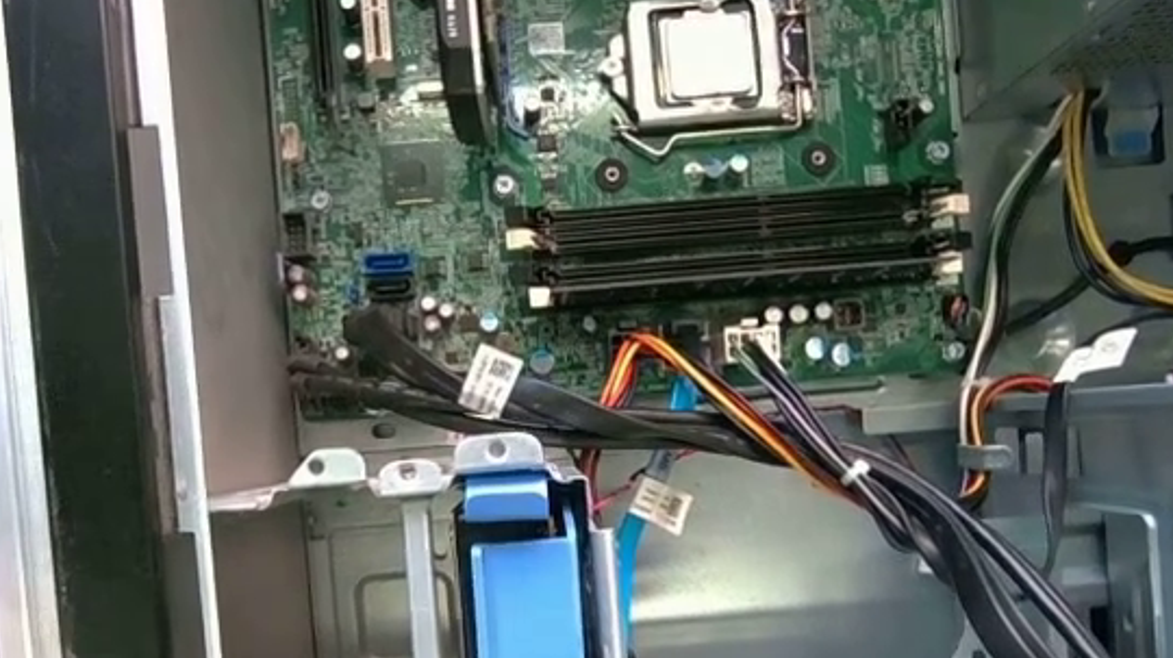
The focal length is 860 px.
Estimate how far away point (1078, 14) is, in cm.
25.0
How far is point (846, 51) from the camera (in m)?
0.309
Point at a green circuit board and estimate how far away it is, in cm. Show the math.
Pixel: (381, 174)
Edge pixels: (278, 163), (954, 148)
Size in the image = √((954 - 278)² + (163 - 148)²) = 676 px
Actual size ≈ 24.4 cm
Depth = focal length · actual size / size in the image = 860 · 24.4 / 676 = 31.0 cm
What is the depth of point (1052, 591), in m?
0.231
